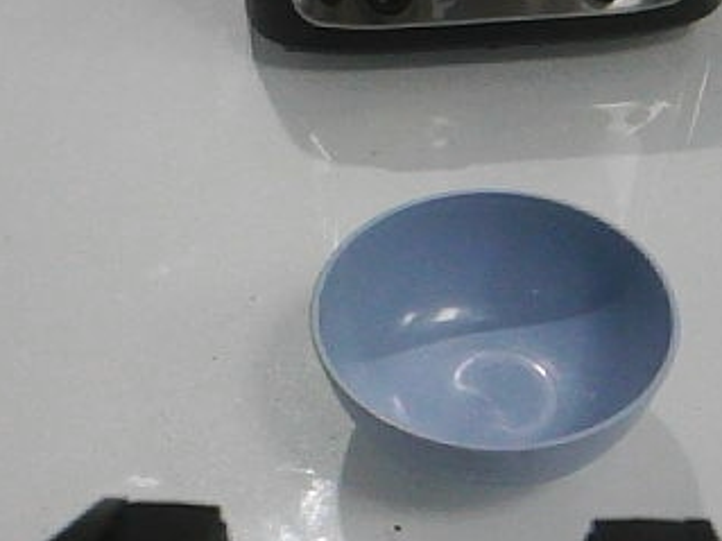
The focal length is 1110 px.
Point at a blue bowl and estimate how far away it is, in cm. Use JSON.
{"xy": [494, 331], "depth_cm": 46.3}
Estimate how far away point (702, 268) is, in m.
0.500
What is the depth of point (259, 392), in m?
0.455
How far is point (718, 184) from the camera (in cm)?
54.0
